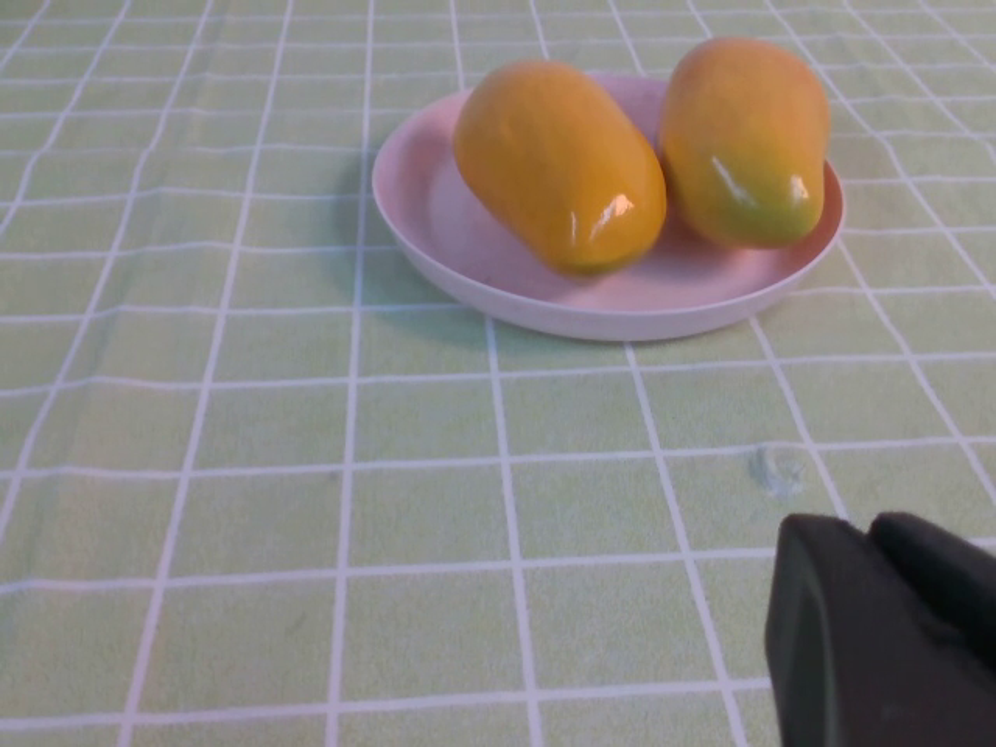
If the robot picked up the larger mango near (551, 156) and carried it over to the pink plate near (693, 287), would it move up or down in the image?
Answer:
down
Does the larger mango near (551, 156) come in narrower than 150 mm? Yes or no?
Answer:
yes
